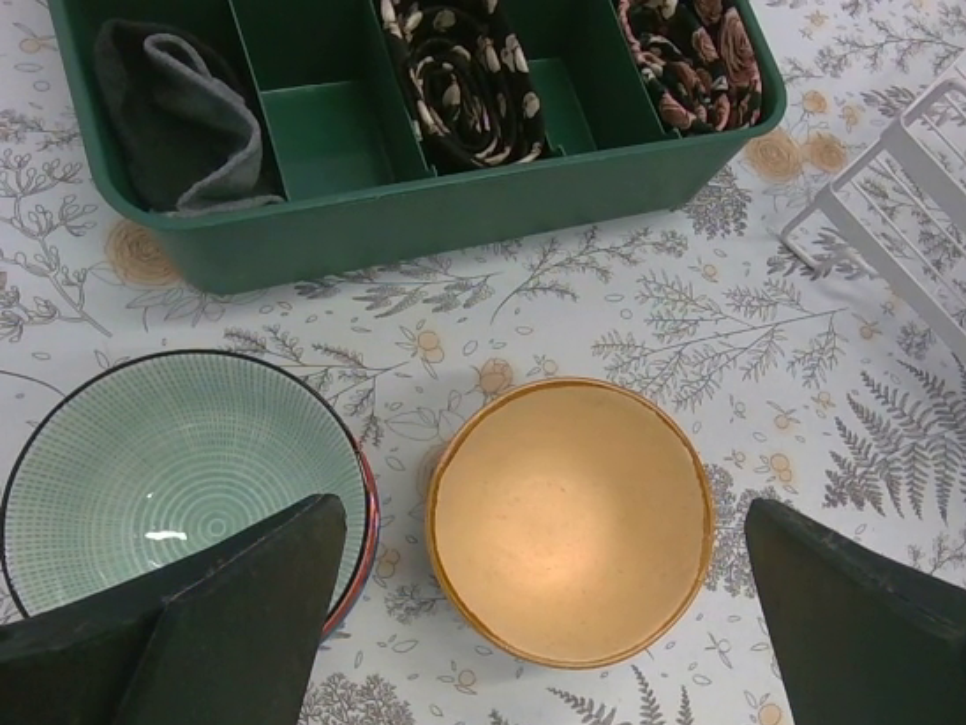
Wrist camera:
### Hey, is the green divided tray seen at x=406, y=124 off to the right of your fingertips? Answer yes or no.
no

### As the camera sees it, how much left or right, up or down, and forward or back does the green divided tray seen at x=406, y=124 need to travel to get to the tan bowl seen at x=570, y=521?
right by 0.073 m, down by 0.178 m and forward by 0.011 m

